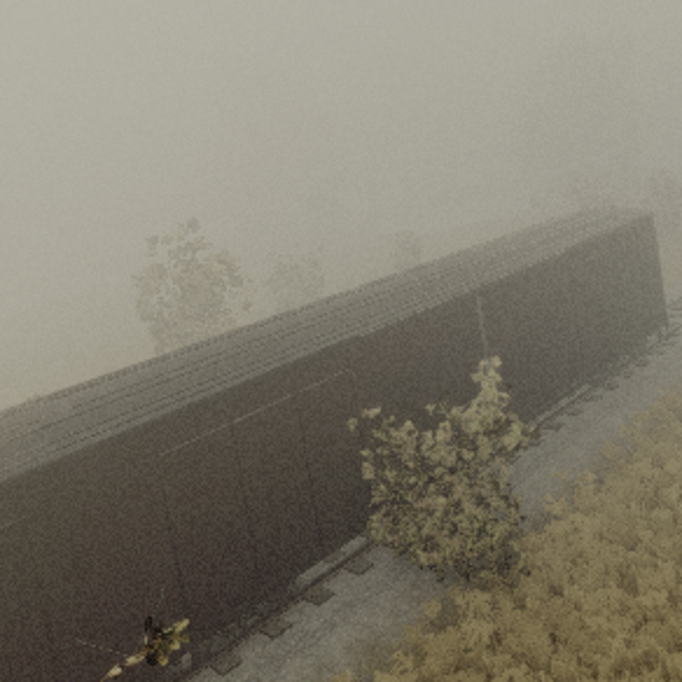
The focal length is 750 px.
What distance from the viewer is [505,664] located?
13625mm

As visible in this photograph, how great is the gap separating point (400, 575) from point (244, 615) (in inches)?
129

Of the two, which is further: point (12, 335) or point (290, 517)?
point (12, 335)

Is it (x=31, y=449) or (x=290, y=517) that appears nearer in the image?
(x=31, y=449)

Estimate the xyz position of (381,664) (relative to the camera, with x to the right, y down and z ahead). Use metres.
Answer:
(0.80, 5.28, 14.14)

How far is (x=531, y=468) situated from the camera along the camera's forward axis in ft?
62.2

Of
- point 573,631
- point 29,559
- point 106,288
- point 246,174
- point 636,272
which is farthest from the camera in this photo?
point 246,174

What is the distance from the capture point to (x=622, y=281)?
21.4 metres

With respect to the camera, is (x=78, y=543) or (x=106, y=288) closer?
(x=78, y=543)

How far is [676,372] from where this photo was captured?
23.0 metres

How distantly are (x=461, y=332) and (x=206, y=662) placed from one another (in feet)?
25.2

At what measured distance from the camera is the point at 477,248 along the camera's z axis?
20170mm

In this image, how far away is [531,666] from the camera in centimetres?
1373

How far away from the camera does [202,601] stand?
13.1m

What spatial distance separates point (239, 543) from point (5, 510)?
384 centimetres

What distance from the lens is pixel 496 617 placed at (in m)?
14.7

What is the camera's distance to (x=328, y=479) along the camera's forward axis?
47.8 feet

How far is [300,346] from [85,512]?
14.6 feet

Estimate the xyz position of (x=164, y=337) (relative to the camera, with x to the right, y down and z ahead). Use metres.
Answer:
(-6.10, -0.41, 27.77)

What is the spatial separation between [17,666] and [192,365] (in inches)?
188

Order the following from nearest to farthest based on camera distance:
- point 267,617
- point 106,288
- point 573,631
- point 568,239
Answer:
point 573,631, point 267,617, point 568,239, point 106,288
